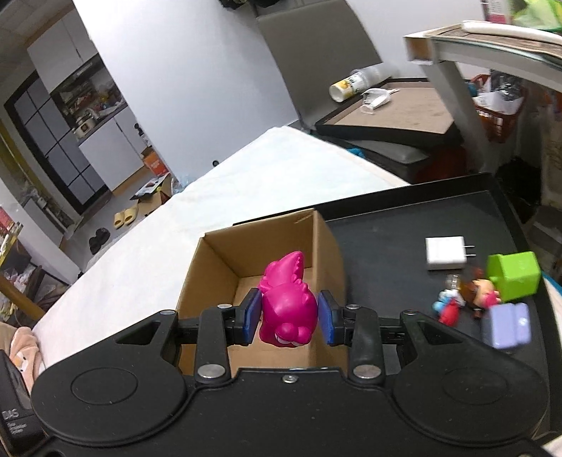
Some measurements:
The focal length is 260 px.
### Is it the case that the pink toy at column 287, row 309 lies farther from the camera than the white charger at column 445, row 254? (yes/no)
No.

### If I'm looking through this camera, how far away is the spot at column 419, row 227, in inches? Roughly is fine. Just the number.
13

### For this image, determine the depth of the green block at column 515, row 275. [inches] Roughly is fine. Just the number.
7

### I wonder if the spot at column 184, row 224 is further away from the camera than the open cardboard box at column 208, row 276. (yes/no)
Yes.

### From where the camera stands, is the black tray at column 389, row 224 or the spot at column 97, row 95 closer?
black tray at column 389, row 224

